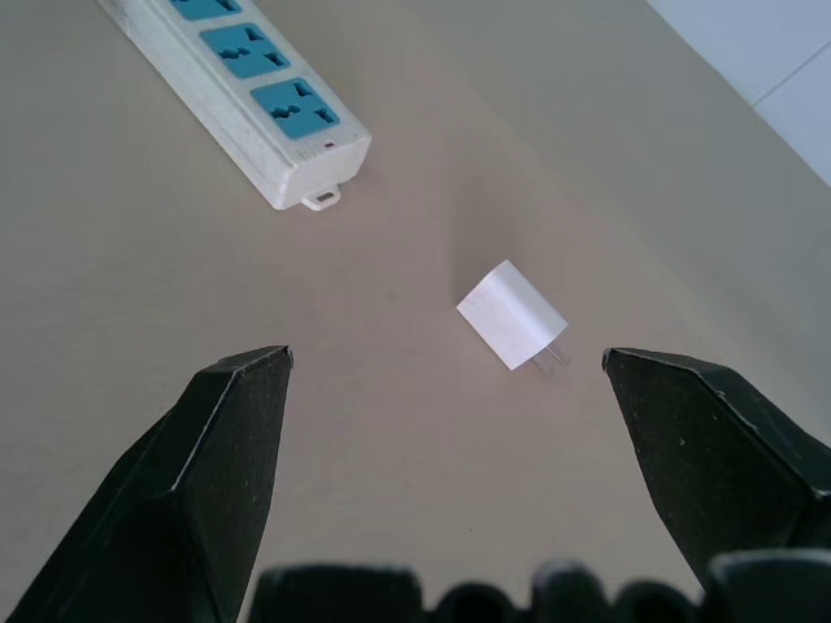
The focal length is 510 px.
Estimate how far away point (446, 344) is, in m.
0.27
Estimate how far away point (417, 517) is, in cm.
22.4
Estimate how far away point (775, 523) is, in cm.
6.1
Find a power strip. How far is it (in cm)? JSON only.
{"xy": [287, 130], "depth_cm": 23.6}
